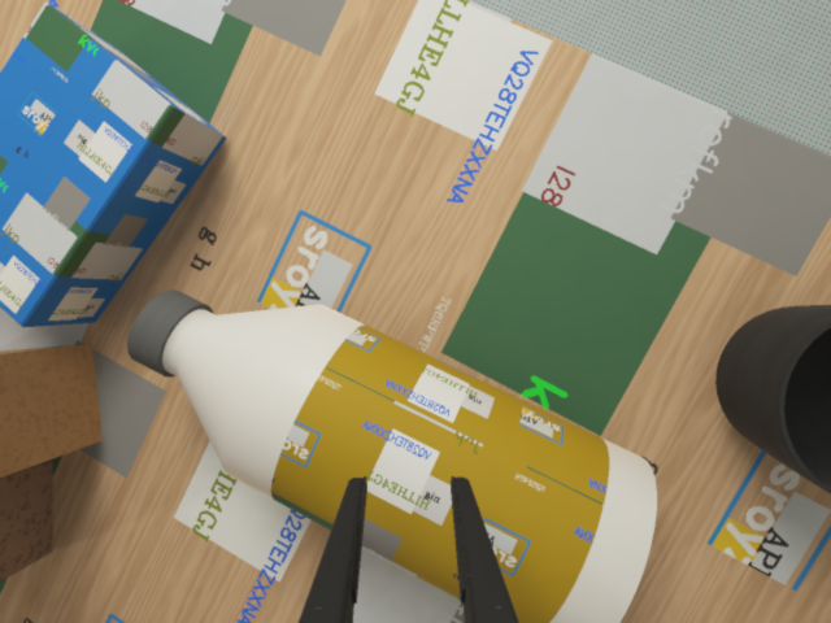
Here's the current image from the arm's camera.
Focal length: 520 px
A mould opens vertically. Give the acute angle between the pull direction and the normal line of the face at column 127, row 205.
approximately 90 deg

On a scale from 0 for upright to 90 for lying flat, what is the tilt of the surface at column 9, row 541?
approximately 0 deg

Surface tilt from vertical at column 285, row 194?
approximately 90 deg

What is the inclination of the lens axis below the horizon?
approximately 81 deg

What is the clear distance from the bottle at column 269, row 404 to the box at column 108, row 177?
approximately 1.5 inches

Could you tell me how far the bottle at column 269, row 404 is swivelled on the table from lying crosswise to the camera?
approximately 25 deg

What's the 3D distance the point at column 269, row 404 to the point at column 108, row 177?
approximately 4.3 inches

